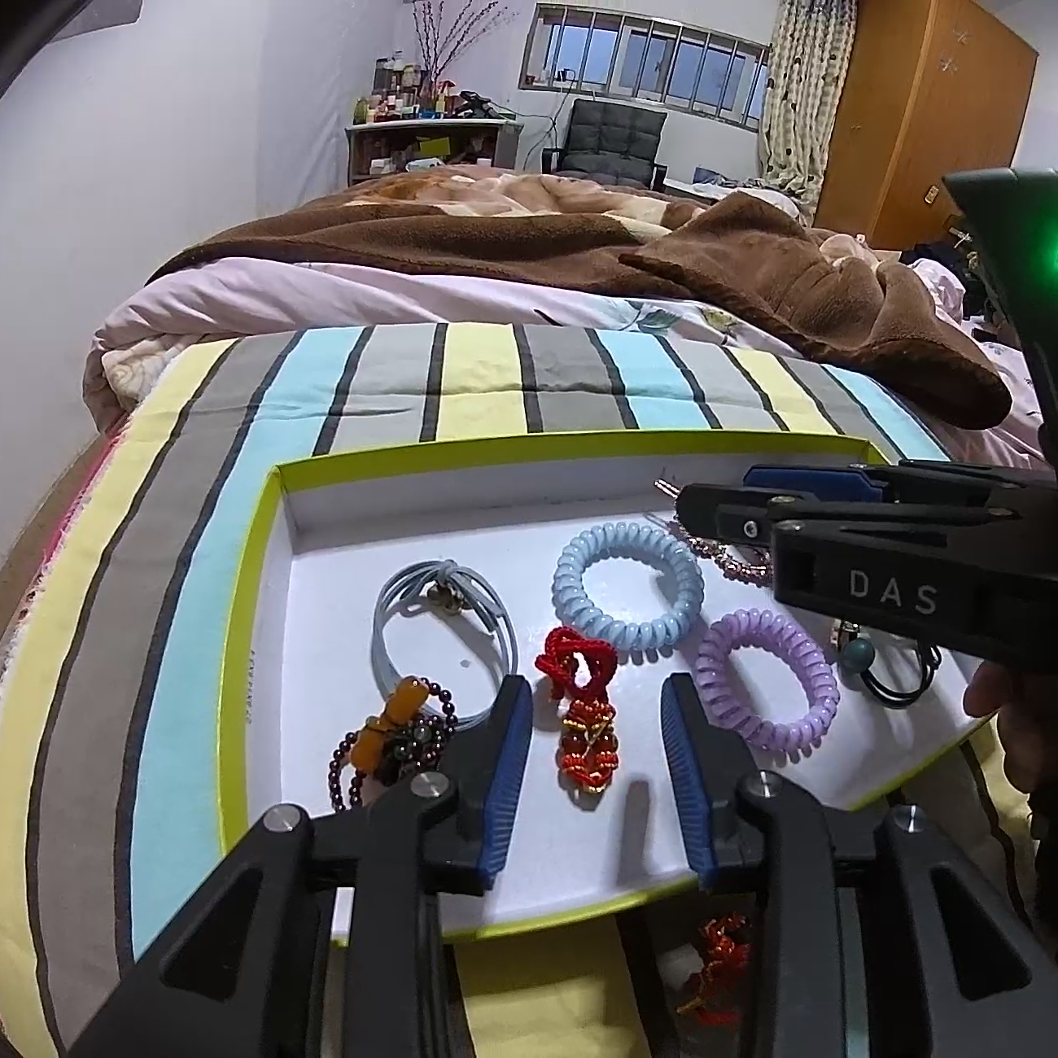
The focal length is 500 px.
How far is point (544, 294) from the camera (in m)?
0.441
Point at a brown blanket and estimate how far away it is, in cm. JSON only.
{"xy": [739, 255], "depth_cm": 57.7}
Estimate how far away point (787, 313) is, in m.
0.529
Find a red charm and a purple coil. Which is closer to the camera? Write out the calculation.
Red charm: pixel (590, 747), depth ~ 13.2 cm
Purple coil: pixel (766, 630), depth ~ 17.0 cm
Comparison: 13.2 < 17.0
Answer: red charm
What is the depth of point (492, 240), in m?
0.544
